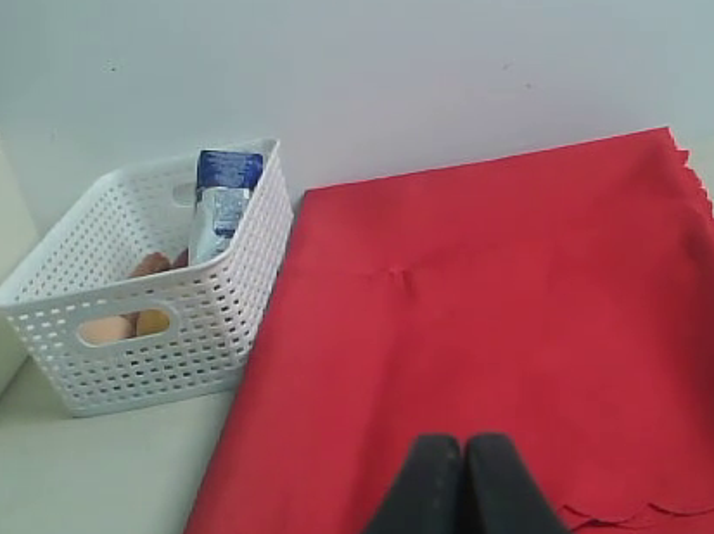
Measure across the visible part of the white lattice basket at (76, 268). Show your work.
Physical span ≈ 17.4 cm
Edges: (5, 315), (282, 255)
Apparent span = √((282 - 5)² + (315 - 255)²) = 283 px
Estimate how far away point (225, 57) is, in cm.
64.4
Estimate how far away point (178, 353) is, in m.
0.52
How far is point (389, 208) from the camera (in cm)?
67.3
